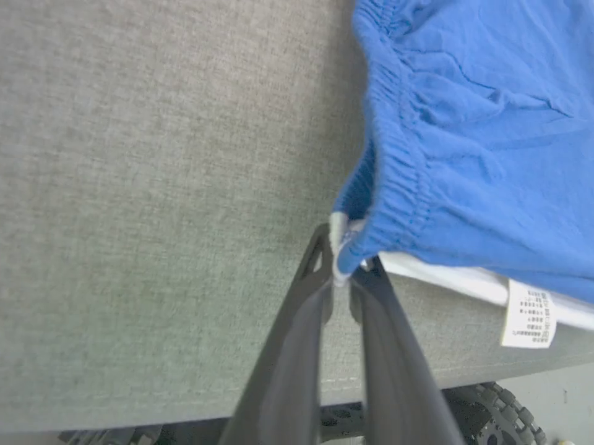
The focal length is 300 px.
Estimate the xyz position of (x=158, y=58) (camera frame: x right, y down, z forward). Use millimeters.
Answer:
(-55, -65, 121)

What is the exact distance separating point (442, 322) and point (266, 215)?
0.485ft

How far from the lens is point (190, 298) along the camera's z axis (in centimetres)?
12.7

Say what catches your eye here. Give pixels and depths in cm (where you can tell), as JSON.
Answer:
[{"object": "white care label", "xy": [528, 311]}, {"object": "garment", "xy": [491, 154], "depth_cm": 17.5}]

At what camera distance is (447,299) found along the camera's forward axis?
201mm

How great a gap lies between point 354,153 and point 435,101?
0.174 ft

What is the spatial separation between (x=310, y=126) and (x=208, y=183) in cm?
5.5

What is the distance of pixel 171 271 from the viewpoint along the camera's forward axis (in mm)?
124

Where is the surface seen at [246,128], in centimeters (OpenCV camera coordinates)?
(-2.2, -4.1, 13.4)

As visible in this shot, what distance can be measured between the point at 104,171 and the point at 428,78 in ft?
0.52

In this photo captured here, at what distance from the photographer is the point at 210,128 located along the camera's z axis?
129 millimetres

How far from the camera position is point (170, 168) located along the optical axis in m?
0.12

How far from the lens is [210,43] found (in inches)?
5.05

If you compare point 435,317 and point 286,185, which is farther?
point 435,317

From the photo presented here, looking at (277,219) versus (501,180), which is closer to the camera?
(277,219)

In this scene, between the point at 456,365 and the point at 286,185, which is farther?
the point at 456,365

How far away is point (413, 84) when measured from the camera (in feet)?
0.48

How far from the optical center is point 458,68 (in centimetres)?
16.6
